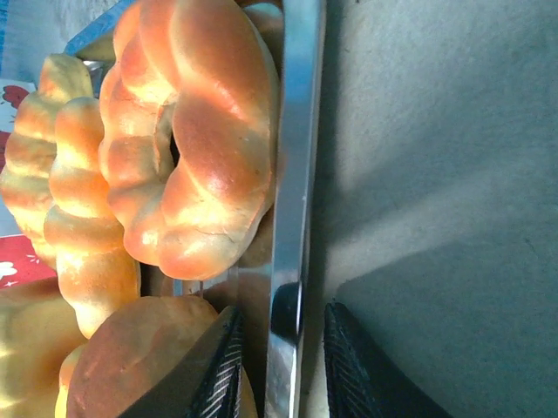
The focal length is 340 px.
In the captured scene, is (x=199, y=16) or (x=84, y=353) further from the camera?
(x=84, y=353)

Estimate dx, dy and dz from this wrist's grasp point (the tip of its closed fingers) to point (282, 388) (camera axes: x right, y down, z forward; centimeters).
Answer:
(0.0, 2.1, 0.5)

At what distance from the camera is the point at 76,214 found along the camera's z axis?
0.535 feet

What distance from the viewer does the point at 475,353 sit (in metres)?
0.070

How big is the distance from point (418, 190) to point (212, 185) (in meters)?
0.051

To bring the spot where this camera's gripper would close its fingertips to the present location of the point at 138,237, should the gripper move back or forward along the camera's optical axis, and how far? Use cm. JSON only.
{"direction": "forward", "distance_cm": 2.9}

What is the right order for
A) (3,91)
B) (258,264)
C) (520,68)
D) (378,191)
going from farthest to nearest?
(3,91) → (258,264) → (378,191) → (520,68)

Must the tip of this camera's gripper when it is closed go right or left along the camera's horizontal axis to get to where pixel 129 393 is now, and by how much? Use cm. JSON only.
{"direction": "left", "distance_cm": 4.6}

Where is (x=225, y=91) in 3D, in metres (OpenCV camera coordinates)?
(-0.014, -0.030, 0.089)

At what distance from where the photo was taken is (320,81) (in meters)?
0.094

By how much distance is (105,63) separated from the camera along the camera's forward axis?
0.720ft

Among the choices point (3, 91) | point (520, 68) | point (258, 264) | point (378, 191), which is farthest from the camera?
point (3, 91)

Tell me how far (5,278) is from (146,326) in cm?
25.6

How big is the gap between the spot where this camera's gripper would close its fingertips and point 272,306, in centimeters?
0.6

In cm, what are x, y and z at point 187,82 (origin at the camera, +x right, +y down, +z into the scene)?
(-2.5, -3.4, 9.4)

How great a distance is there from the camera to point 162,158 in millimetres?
137

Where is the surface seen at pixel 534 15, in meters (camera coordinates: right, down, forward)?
(0.045, -0.034, 0.060)

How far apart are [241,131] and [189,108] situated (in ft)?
0.054

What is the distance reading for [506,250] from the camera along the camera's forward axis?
0.214 feet

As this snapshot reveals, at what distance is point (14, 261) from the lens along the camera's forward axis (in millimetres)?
288

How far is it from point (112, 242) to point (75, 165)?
1.61 inches

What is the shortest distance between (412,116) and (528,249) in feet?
0.116

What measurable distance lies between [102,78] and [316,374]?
222 mm

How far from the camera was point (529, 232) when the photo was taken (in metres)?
0.062

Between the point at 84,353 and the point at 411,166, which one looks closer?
the point at 411,166

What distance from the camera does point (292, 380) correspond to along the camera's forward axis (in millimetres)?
97
